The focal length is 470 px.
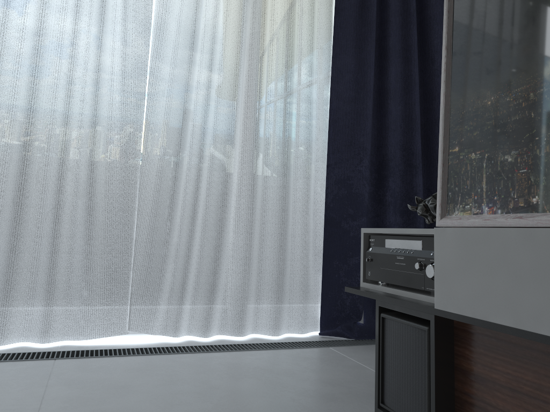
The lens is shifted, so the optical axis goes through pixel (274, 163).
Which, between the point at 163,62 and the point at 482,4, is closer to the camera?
the point at 482,4

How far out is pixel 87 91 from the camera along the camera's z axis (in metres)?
2.05

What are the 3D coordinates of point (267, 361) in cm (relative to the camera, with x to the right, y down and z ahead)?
(-3, 74, 177)

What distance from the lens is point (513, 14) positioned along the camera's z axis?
1.01 m

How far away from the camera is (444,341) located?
1.11 m

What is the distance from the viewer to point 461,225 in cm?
105

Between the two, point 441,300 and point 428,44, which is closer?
point 441,300

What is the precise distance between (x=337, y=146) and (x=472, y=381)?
1479 millimetres

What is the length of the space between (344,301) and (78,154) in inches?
55.4

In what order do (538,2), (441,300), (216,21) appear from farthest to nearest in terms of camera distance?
(216,21), (441,300), (538,2)

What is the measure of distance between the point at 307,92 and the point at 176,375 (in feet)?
4.72

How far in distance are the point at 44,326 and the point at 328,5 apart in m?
1.99

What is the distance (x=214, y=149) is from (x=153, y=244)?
514 millimetres

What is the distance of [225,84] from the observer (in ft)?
7.44

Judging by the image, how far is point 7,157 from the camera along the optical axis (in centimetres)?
193

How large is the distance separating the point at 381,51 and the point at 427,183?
771mm

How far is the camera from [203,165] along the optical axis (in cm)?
216

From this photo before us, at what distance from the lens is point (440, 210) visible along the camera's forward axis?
1124 millimetres

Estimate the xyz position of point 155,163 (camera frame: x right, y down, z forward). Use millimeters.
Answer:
(-533, 1, 2116)

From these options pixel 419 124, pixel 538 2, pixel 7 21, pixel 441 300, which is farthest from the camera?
pixel 419 124

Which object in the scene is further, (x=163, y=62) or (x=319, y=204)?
(x=319, y=204)

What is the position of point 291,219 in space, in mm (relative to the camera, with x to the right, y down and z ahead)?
(80, 270, 2311)

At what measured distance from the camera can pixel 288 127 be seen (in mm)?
2293
